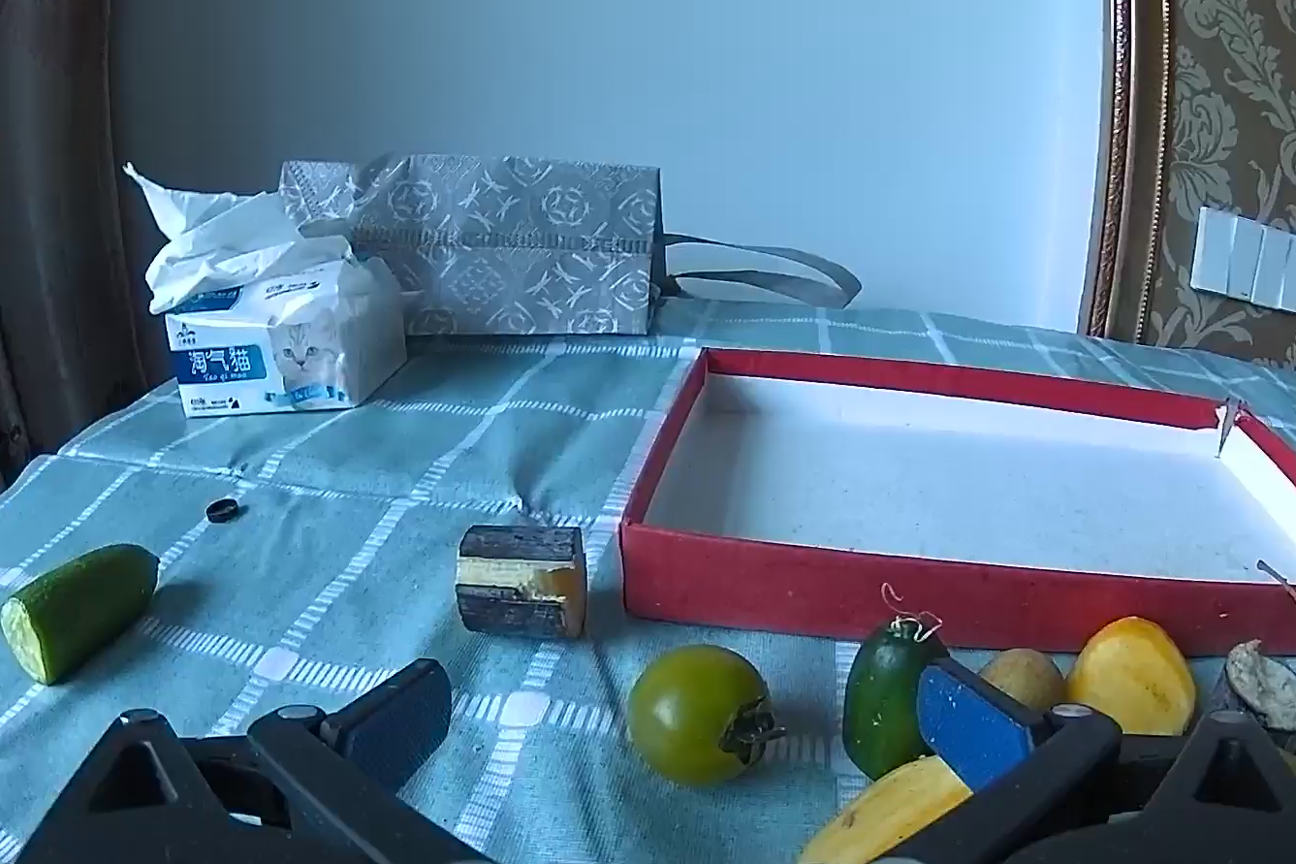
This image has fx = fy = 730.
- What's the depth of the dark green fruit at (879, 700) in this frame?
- 6.5 in
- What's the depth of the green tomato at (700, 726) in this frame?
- 6.2 in
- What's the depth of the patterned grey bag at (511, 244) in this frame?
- 18.7 in
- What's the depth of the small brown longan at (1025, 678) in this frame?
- 6.6 in
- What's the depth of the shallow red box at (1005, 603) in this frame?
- 7.9 in
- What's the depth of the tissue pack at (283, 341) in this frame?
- 14.0 in
